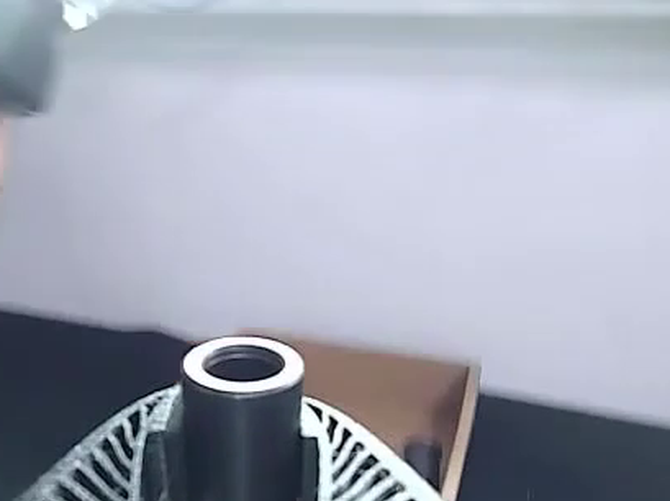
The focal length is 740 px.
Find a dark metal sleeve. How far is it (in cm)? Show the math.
Position in the image: (259, 485)
Opposite edges: (185, 460), (298, 460)
Size in the image = 298 − 185 = 113 px
Physical size ≈ 1.9 cm
Distance = focal length × physical size ÷ size in the image = 740 × 1.9 ÷ 113 = 12.4 cm
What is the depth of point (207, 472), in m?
0.123
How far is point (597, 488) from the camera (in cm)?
41.7
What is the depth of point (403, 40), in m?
0.445
